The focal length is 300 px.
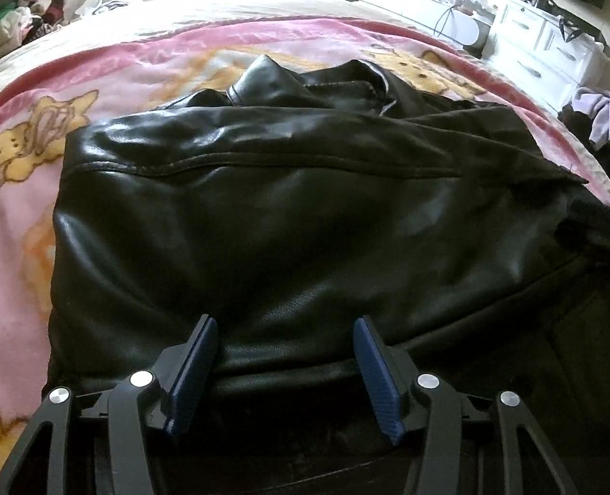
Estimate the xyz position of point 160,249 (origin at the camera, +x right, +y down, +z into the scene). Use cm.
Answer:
(-6.4, 0.1, 12.1)

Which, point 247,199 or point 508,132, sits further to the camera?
point 508,132

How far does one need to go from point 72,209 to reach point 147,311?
0.254 ft

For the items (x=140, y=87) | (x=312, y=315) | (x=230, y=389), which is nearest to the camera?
(x=230, y=389)

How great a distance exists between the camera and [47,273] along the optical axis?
13.2 centimetres

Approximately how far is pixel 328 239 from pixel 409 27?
0.938 metres

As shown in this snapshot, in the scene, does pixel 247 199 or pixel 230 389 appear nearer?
pixel 230 389

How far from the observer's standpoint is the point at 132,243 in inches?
4.75

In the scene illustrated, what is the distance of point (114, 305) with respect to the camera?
10.7cm

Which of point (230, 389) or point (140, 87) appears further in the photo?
point (140, 87)

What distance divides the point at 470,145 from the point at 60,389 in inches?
10.88

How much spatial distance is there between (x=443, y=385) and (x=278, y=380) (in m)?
0.060

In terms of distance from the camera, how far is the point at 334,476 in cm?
9.1

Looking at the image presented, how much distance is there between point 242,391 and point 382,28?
0.719 metres

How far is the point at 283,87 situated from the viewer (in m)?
0.223

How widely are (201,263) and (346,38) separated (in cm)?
52.8

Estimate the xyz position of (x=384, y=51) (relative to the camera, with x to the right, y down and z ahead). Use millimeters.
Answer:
(144, -342, 422)

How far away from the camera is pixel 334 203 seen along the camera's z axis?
14.3 centimetres

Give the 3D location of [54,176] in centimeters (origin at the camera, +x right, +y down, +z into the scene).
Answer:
(-21.2, -6.3, 18.0)

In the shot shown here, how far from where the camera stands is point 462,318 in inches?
4.74

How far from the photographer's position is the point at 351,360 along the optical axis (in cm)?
11.4

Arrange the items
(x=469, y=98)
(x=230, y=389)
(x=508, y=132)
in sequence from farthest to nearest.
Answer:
(x=469, y=98) > (x=508, y=132) > (x=230, y=389)

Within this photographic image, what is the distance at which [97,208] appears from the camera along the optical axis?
12.4 centimetres
